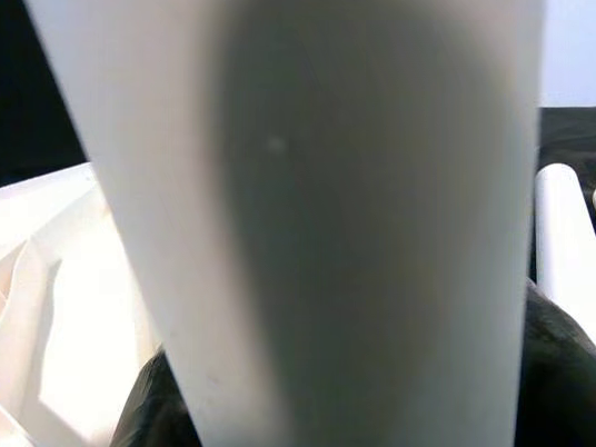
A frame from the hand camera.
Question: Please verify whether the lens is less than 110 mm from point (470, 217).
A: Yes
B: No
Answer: A

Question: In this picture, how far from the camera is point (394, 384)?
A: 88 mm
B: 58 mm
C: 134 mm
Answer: B

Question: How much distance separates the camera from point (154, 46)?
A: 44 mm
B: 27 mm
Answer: A

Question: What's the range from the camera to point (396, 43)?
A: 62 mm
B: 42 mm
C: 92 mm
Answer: B

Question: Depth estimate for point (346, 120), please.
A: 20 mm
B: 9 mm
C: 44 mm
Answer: C

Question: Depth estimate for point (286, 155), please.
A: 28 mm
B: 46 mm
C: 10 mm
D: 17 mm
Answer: B

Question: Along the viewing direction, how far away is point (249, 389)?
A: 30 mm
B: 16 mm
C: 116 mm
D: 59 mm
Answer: D

